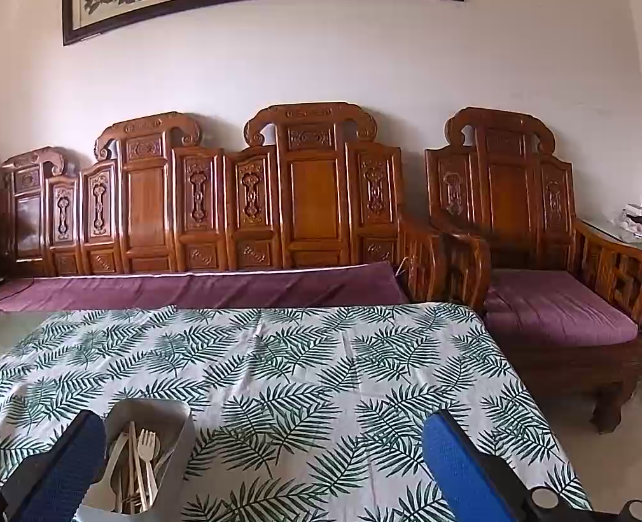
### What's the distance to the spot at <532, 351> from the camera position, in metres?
About 0.976 m.

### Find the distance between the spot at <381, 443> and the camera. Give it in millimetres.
About 501 mm.

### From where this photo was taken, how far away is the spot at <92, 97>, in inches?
About 59.0 in.

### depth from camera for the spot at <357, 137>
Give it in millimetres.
About 1506 mm.

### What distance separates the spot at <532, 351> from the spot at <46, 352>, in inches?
About 49.3 in.

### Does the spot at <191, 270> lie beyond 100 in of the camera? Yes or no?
No.

